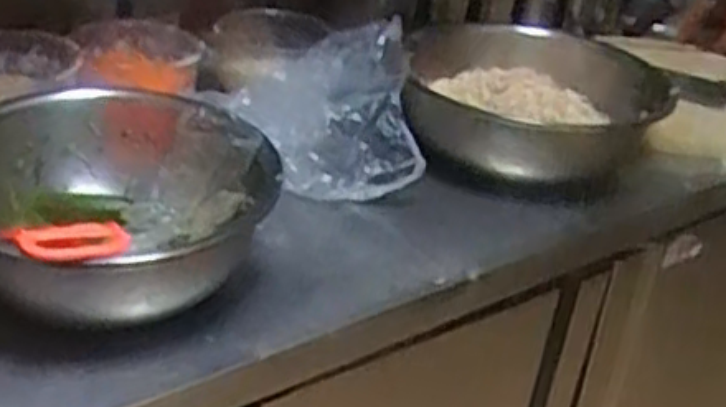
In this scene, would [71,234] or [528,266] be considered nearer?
[71,234]

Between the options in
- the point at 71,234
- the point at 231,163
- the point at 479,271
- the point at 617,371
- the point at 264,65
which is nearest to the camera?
the point at 71,234

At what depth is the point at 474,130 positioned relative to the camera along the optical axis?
1.240 m

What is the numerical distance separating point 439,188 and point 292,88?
31.2cm

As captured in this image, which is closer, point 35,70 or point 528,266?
point 528,266

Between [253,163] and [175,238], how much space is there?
0.118 meters

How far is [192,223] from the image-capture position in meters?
1.039

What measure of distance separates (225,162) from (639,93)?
2.321 ft

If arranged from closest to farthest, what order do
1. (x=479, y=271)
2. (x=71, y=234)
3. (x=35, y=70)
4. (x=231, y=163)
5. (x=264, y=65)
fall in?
(x=71, y=234)
(x=231, y=163)
(x=479, y=271)
(x=35, y=70)
(x=264, y=65)

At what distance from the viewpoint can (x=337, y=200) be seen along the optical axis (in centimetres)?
118.5

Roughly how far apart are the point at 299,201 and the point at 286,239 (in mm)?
61

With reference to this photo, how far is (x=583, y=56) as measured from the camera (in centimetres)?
145.2

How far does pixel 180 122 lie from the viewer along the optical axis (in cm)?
105.3

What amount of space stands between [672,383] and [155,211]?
100.7 centimetres

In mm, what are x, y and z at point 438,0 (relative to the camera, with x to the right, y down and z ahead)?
(126, -342, 1623)

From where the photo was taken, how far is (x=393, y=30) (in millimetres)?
1343

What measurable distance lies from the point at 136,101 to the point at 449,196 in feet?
1.288

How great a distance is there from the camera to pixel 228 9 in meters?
1.561

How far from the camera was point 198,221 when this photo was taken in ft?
3.411

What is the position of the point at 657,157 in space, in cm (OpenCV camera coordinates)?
(44.8, -7.0, 147.7)

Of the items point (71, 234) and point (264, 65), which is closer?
point (71, 234)

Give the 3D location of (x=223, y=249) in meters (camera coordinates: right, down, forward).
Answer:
(-0.149, 0.049, 1.030)

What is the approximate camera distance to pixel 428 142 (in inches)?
51.96
